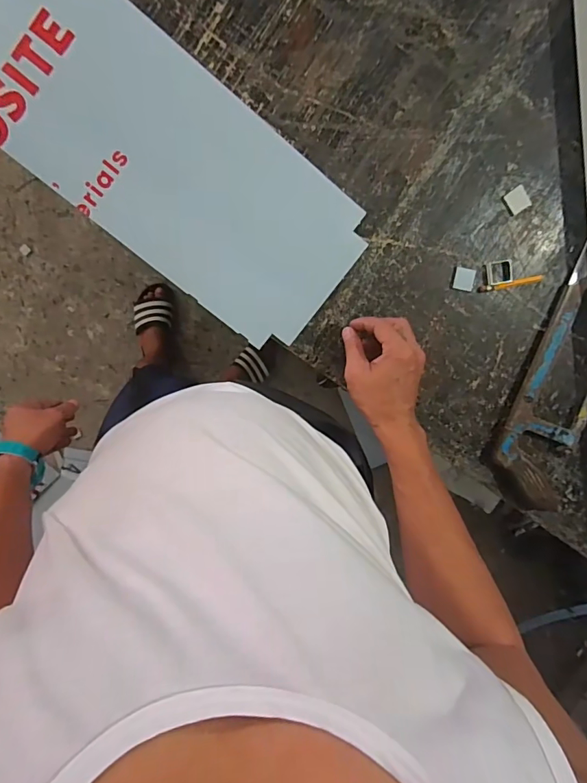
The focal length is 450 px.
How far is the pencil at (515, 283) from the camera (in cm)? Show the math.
Edges: (478, 290), (543, 277)
Real size across the line of sight: about 8.1 cm
Apparent size = sqrt((543 - 478)^2 + (290 - 277)^2) = 66 px
Depth = focal length * real size / apparent size = 450 * 8.1 / 66 = 55.2 cm
